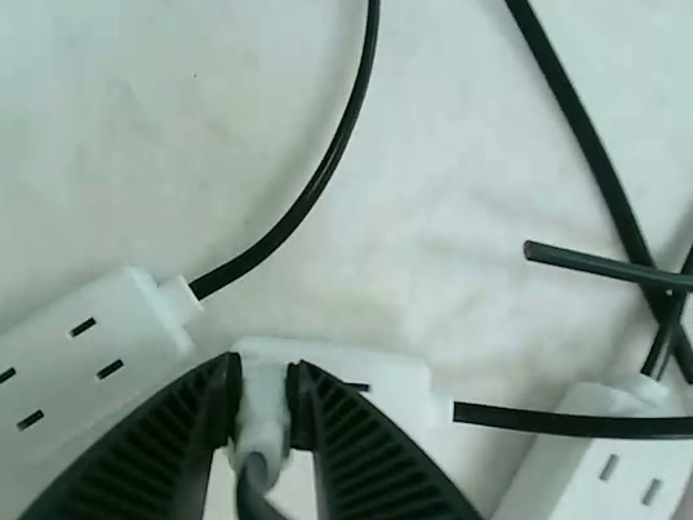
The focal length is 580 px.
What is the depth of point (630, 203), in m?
0.16
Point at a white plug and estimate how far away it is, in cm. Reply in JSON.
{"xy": [94, 350], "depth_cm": 13.6}
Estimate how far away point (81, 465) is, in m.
0.10
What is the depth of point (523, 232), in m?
0.16
